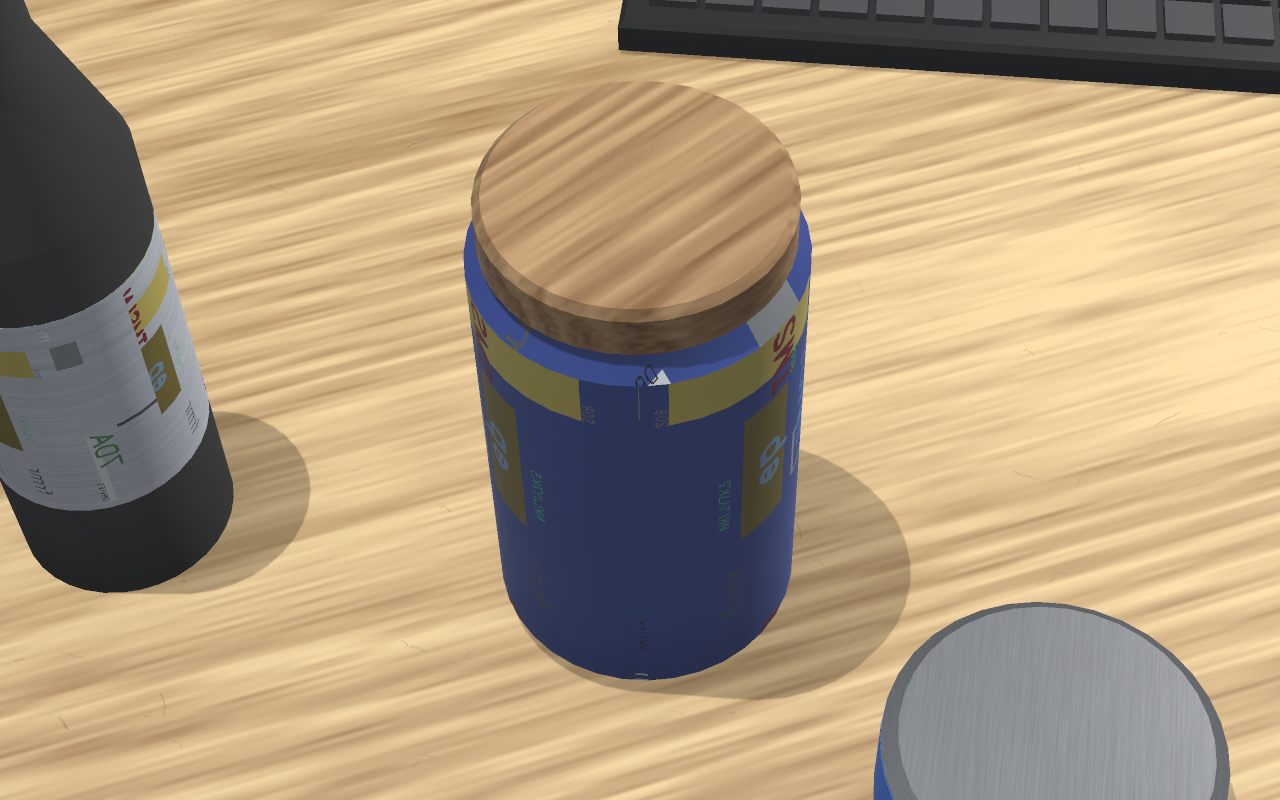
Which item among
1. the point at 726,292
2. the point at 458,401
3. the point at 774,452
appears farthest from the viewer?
the point at 458,401

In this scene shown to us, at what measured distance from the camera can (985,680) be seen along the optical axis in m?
0.532

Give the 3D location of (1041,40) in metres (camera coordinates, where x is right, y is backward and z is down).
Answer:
(0.132, -0.704, -0.119)

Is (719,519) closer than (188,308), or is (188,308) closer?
(719,519)

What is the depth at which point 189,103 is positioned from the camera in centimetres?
71.4

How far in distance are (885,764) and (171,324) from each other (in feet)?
0.689

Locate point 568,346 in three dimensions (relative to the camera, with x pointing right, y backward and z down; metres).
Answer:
(-0.016, -0.469, -0.012)

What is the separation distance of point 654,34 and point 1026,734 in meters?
0.295

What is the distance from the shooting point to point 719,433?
489mm

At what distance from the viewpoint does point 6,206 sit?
0.479 m

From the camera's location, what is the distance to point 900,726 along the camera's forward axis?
524 mm

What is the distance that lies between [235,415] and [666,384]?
0.207m

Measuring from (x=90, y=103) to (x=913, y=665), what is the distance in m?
0.242

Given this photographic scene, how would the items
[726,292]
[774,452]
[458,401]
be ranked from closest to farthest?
1. [726,292]
2. [774,452]
3. [458,401]

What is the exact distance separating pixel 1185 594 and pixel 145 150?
35.9 centimetres

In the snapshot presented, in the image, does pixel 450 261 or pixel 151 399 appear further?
pixel 450 261

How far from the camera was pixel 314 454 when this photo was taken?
0.623 metres

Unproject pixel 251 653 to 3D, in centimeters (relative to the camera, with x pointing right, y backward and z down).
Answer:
(-10.6, -58.1, 6.9)

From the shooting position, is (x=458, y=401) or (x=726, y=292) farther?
(x=458, y=401)

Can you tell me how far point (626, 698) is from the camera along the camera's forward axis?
1.872ft

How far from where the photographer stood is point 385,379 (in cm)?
63.9

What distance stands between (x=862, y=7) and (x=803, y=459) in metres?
0.177

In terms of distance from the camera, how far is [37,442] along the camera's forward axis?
1.770ft
